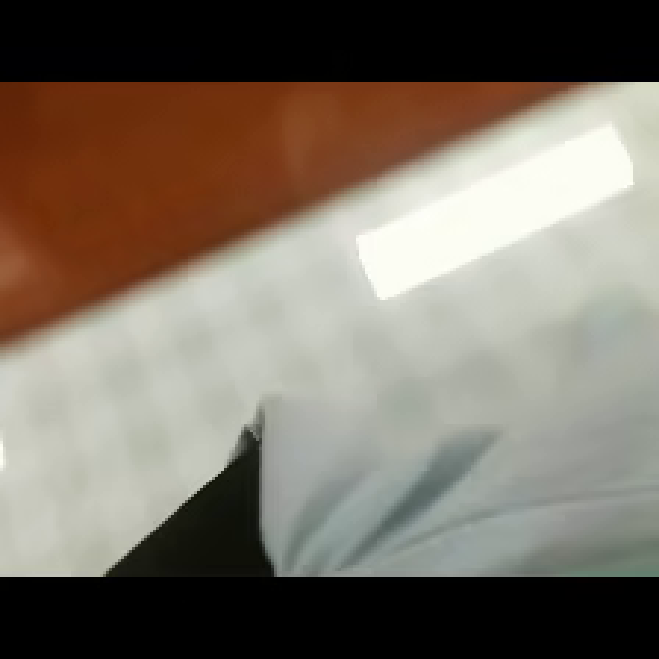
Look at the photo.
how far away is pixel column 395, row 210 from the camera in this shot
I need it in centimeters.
~72.3 centimeters.
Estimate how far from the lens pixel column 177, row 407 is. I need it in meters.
~0.649 meters.
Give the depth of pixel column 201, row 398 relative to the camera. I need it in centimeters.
~65.2 centimeters.
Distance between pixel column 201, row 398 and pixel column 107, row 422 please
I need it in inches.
~3.5 inches.
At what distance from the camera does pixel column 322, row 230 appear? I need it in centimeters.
~72.0 centimeters.
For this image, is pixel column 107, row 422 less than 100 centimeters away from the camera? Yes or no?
Yes.
